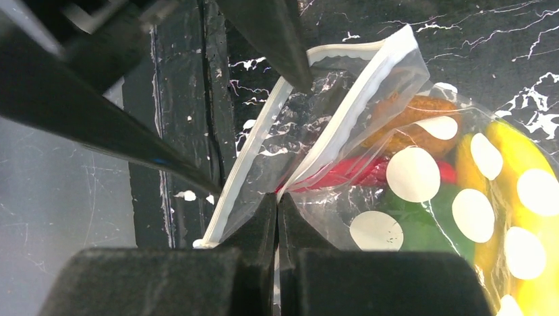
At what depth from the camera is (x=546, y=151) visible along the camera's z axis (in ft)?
0.743

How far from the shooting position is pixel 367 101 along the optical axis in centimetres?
14.1

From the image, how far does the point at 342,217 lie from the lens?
16.7 centimetres

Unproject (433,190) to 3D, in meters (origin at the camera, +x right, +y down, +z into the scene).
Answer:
(0.082, 0.017, 0.154)

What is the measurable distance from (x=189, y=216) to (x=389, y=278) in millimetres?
339

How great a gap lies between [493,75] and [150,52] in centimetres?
35.9

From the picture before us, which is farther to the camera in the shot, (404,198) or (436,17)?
(436,17)

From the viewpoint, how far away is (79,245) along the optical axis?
1.330 feet

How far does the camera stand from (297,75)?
172 mm

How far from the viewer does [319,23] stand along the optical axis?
286mm

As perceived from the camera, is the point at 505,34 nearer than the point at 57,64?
No

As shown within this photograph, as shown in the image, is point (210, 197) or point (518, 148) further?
point (210, 197)

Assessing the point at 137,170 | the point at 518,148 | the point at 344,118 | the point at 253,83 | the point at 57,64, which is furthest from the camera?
the point at 137,170

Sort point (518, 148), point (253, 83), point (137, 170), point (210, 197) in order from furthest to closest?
point (137, 170), point (210, 197), point (253, 83), point (518, 148)

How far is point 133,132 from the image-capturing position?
0.362 ft

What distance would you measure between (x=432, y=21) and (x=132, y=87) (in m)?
0.338

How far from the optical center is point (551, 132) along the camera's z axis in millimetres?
226

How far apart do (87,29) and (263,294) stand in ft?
0.375

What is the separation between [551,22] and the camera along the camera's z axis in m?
0.225

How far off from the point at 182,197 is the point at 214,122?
9.8 cm

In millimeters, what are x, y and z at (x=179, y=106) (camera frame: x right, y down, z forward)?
(-119, -61, 347)

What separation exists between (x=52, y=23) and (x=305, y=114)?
21.4 centimetres

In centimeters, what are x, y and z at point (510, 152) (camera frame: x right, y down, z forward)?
(15.1, -0.4, 18.7)
